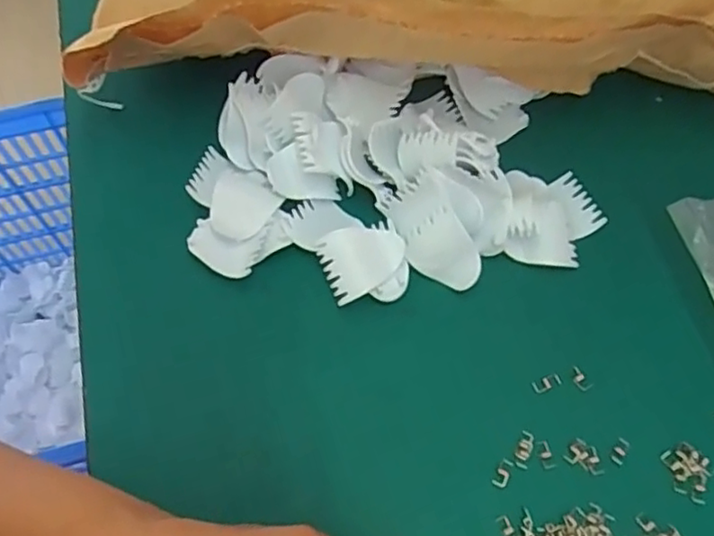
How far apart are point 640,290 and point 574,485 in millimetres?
128

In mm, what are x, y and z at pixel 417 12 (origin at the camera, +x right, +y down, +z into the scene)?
(31, -130, 328)

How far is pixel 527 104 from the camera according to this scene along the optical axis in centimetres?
41.8

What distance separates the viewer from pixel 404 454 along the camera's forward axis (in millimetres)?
329

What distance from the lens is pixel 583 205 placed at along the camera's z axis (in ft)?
1.295

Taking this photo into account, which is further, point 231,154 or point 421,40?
point 231,154

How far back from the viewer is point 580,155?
1.411 ft

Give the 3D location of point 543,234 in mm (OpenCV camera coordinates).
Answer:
(106, -19, 364)

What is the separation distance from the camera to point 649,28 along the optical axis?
346 millimetres

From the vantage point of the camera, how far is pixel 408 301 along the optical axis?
359mm

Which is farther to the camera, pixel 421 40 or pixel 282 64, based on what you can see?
pixel 282 64

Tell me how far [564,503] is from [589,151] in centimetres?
23.1

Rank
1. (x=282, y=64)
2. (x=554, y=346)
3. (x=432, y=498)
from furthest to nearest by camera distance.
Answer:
(x=282, y=64), (x=554, y=346), (x=432, y=498)

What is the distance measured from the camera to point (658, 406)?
0.342 m

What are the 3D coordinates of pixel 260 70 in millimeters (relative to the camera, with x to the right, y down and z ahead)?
(-58, -119, 388)

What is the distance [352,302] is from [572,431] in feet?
0.436

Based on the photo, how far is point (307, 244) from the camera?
0.364 m

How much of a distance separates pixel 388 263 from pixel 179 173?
5.16 inches

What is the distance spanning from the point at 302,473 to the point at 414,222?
0.494 ft

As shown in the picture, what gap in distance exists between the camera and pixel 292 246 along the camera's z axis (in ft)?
1.194

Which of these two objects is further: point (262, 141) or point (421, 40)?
point (262, 141)

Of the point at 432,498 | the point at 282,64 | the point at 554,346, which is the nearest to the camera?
the point at 432,498

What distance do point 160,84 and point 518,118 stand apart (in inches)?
8.97
